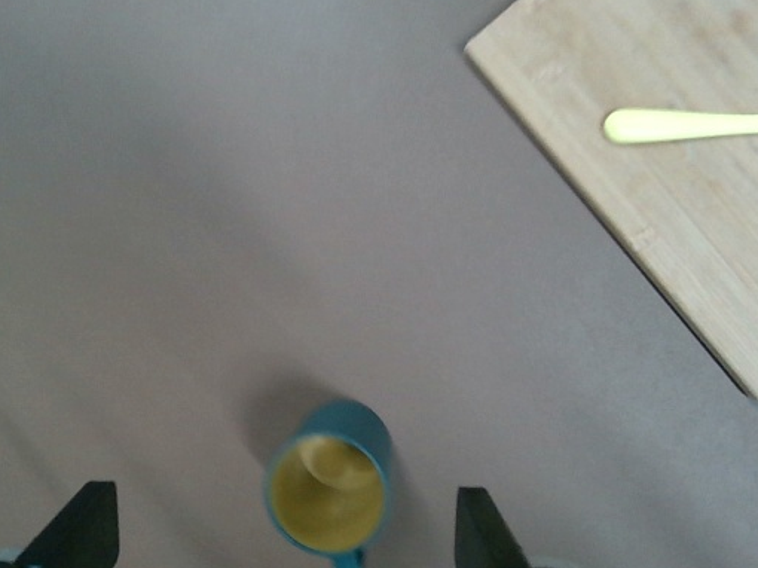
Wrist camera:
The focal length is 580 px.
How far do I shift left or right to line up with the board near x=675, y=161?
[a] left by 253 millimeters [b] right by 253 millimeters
b
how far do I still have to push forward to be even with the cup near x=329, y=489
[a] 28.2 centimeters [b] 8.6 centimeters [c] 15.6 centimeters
a
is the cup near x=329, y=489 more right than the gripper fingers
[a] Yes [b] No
a
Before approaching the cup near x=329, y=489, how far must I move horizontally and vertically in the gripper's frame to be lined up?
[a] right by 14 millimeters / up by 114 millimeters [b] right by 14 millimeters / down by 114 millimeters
b
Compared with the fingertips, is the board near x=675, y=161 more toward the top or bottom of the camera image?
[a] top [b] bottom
a
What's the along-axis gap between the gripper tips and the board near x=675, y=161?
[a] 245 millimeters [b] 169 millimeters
a
